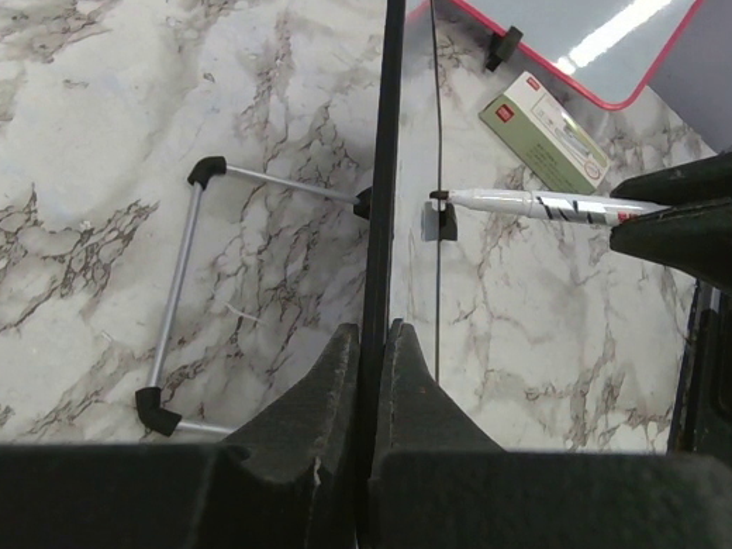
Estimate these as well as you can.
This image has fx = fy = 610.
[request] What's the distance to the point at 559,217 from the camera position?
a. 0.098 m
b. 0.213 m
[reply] b
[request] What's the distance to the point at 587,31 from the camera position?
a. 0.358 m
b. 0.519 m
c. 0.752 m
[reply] b
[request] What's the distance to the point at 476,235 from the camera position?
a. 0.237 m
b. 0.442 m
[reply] b
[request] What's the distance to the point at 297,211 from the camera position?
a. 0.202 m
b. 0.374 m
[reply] b
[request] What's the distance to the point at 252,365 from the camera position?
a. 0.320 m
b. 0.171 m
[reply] a
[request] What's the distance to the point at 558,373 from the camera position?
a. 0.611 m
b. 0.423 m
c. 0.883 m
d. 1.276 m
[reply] b
